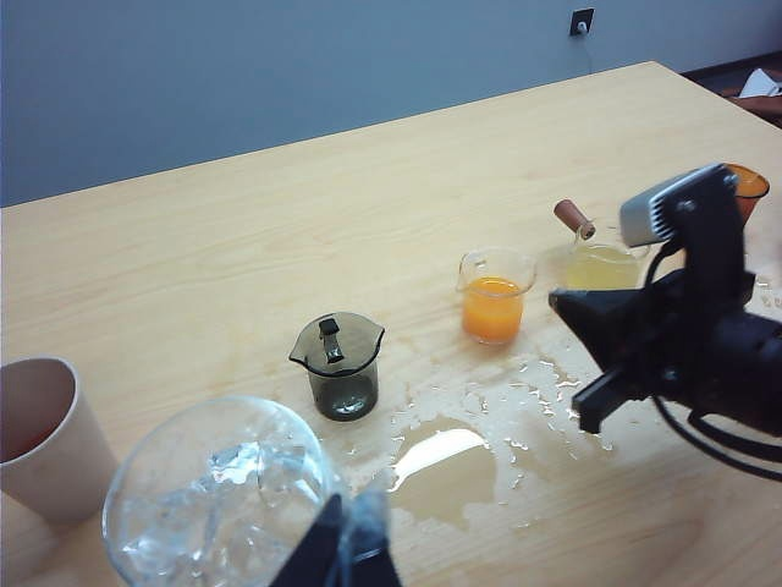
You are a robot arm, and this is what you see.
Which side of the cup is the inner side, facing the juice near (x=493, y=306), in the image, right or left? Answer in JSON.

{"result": "right"}

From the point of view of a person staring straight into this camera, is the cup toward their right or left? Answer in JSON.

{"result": "right"}

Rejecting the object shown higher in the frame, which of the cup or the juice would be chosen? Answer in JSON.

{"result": "the cup"}

